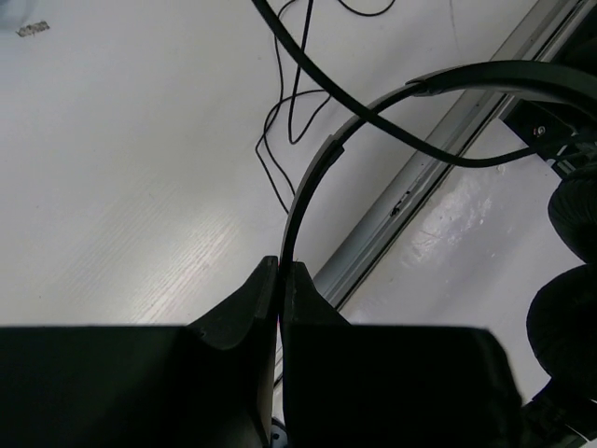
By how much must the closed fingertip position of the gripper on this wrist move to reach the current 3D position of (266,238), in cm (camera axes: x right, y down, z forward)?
(-2.8, -0.5, 23.7)

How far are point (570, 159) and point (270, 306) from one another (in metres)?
0.453

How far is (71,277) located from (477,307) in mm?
427

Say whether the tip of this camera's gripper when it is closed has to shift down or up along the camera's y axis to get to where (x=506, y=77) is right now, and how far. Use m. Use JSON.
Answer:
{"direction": "up", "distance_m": 0.061}

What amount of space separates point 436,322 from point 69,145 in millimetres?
425

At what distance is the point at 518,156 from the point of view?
408 mm

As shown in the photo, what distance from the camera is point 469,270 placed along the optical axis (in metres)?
0.401

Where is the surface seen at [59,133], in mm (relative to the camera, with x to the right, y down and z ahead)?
(-242, -96, 367)

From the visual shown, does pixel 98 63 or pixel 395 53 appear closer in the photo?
pixel 98 63

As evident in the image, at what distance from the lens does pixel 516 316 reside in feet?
1.338

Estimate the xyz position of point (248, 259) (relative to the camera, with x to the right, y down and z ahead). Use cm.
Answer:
(-5.2, 3.3, 38.3)

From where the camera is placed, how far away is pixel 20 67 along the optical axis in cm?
36.5

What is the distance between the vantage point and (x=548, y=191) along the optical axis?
414 mm

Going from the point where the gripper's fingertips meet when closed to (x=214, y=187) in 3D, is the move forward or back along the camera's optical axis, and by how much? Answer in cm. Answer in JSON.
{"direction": "forward", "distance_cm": 23.2}

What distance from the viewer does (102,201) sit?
36.9cm

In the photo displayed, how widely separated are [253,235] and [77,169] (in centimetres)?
18.9

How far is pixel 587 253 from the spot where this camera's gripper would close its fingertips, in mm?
132

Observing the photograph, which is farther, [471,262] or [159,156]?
[471,262]

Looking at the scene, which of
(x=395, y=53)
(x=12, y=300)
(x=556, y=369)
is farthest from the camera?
(x=395, y=53)

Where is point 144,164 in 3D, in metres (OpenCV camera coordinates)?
(-0.159, -0.064, 0.375)

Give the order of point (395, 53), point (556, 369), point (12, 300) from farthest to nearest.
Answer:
point (395, 53) → point (12, 300) → point (556, 369)

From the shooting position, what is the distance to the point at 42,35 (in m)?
0.369

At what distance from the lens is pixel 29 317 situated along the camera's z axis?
358 millimetres

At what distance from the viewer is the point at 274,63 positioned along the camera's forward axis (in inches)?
15.47

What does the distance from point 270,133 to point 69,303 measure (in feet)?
0.879

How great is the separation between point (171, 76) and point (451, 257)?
1.170 feet

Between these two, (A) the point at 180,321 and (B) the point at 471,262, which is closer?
(A) the point at 180,321
